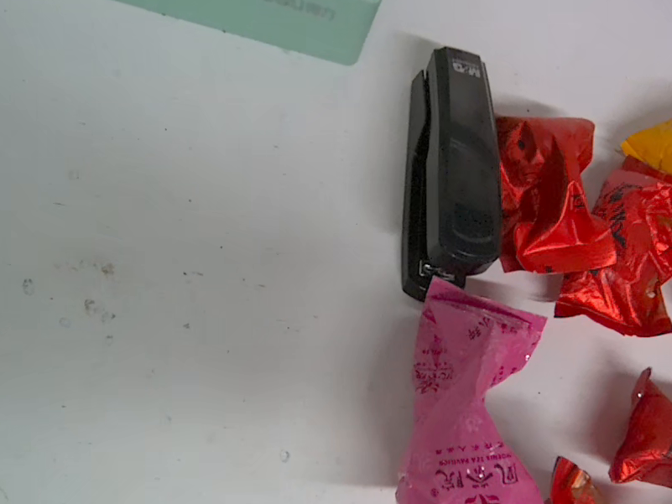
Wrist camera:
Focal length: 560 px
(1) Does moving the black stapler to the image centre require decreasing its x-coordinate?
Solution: yes
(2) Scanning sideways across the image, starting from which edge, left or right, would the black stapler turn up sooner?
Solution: right
